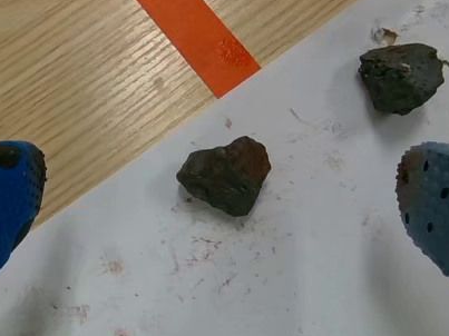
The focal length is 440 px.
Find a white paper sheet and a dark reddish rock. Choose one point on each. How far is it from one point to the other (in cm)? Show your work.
White paper sheet: at (323, 308), depth ≈ 13.9 cm
Dark reddish rock: at (225, 174), depth ≈ 13.2 cm
Difference across the image ≈ 5.4 cm
Depth difference = 13.9 - 13.2 = 0.7 cm
Total distance = √(difference across the image² + depth difference²) = √(5.4² + 0.7²) = 5.4 cm
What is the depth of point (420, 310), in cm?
13.8
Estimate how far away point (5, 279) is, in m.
0.140
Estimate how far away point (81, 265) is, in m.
0.142
